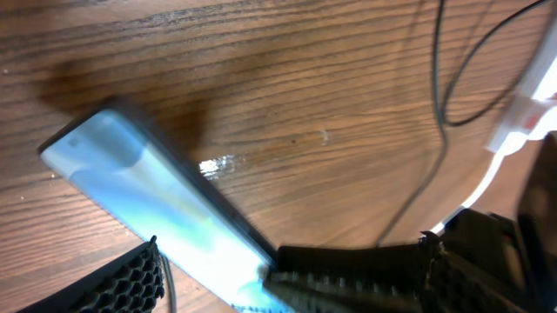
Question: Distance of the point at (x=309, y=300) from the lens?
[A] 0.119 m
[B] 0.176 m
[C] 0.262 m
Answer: A

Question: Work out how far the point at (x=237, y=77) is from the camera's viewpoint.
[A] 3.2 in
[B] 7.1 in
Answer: B

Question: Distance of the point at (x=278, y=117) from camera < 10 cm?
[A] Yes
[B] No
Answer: B

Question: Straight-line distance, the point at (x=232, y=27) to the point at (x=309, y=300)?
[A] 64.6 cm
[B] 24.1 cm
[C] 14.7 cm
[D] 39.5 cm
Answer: C

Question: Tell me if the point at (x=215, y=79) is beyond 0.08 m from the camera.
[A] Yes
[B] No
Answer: A

